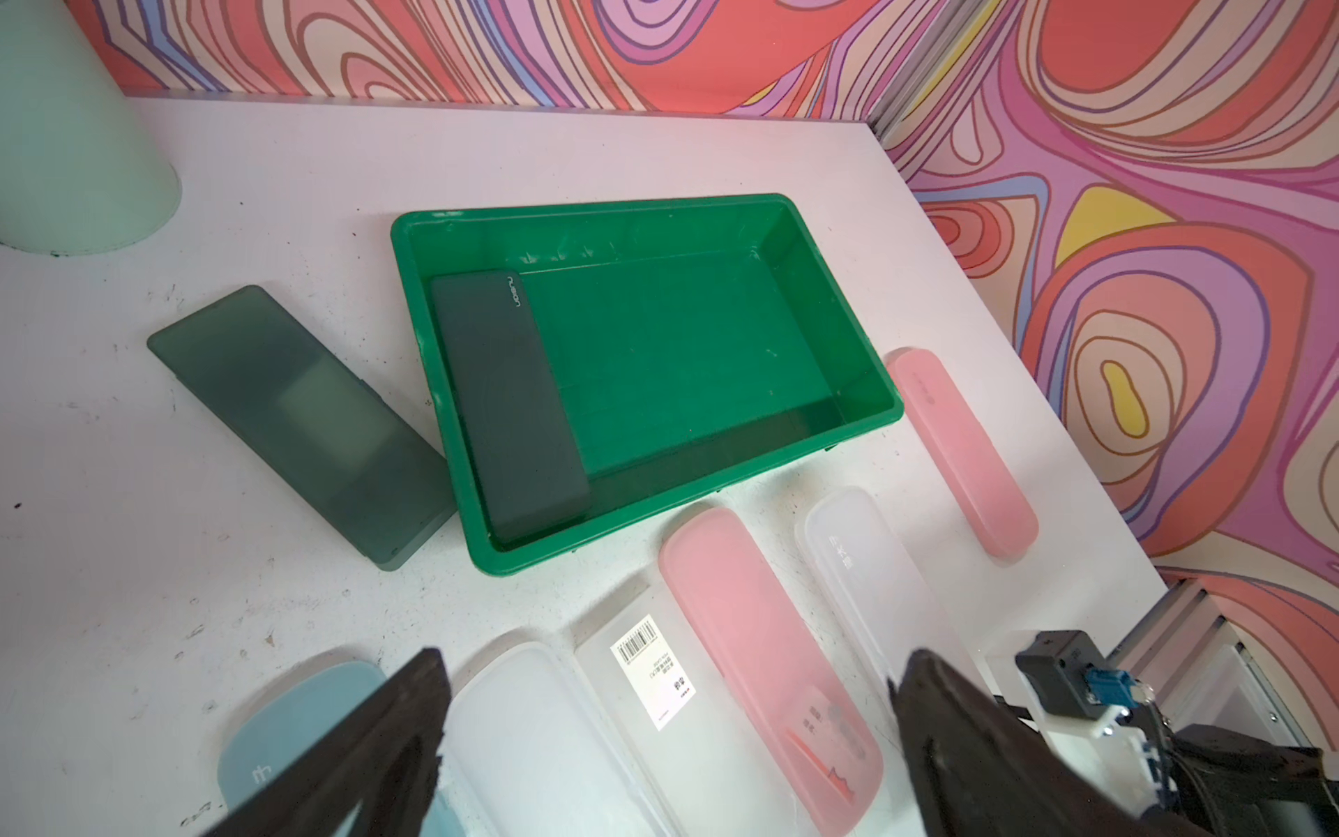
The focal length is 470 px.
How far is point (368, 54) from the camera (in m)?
0.43
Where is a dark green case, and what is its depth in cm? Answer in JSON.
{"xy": [298, 420], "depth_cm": 29.2}
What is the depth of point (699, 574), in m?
0.34
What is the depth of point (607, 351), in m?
0.41
